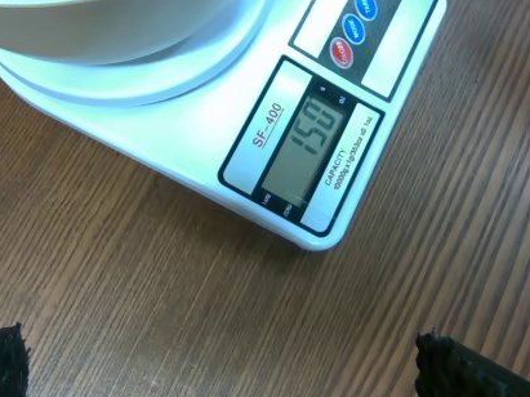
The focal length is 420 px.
A gripper closing on the display near 317,123 needs an opening of about 0.8 in.
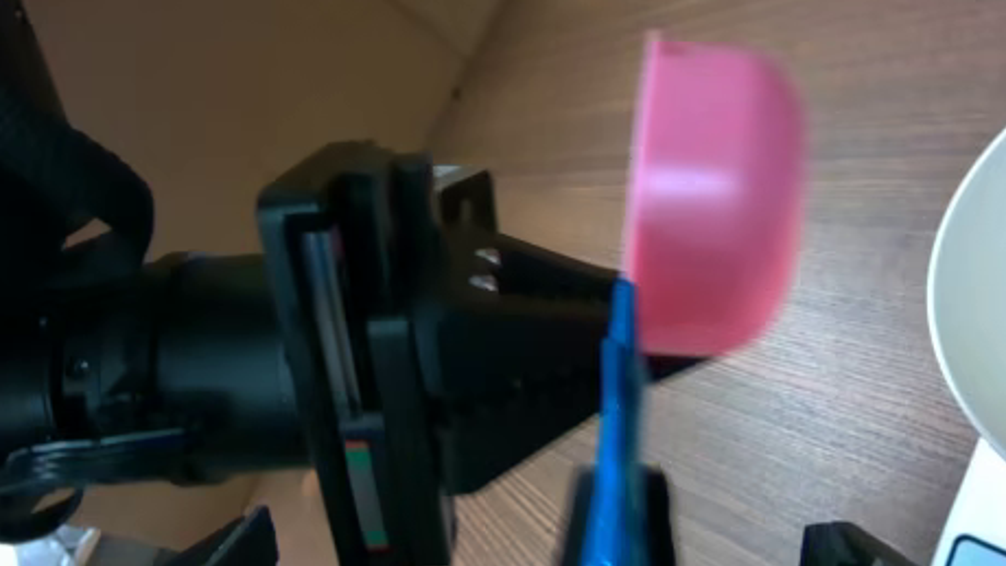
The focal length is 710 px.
A gripper closing on the pink scoop near 714,219 needs an opening of about 1.4 in.
